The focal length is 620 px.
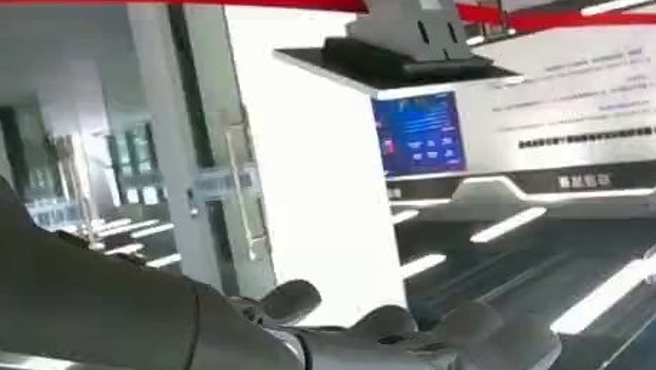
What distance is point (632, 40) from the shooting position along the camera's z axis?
6530 mm

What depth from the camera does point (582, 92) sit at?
7.002m

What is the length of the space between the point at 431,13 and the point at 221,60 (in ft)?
7.359

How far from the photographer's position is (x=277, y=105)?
3.410m

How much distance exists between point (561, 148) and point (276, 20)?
4977mm

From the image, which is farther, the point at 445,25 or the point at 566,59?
the point at 566,59

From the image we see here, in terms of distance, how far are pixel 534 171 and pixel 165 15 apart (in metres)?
5.324

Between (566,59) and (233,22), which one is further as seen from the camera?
(566,59)

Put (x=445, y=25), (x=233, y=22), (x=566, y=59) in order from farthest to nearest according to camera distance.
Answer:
(x=566, y=59) > (x=233, y=22) > (x=445, y=25)

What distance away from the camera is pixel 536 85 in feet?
24.243

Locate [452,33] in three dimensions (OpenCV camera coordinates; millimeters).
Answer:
(271, -327, 1310)

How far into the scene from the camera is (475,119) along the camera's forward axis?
8065 millimetres

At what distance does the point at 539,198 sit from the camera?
299.15 inches

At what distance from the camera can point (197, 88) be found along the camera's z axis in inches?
140.96

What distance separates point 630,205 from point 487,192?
1863mm

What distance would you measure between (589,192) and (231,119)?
17.169 ft

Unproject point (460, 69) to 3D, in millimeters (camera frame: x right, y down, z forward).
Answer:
(280, -244, 1279)

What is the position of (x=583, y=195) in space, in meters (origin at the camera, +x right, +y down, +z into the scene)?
(3.070, 0.130, 7.187)

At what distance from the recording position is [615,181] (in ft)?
22.632

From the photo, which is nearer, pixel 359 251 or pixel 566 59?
pixel 359 251

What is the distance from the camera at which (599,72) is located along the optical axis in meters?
6.825

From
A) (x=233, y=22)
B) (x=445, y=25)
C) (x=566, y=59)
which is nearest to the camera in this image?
(x=445, y=25)

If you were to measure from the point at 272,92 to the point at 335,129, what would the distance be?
47.2 centimetres
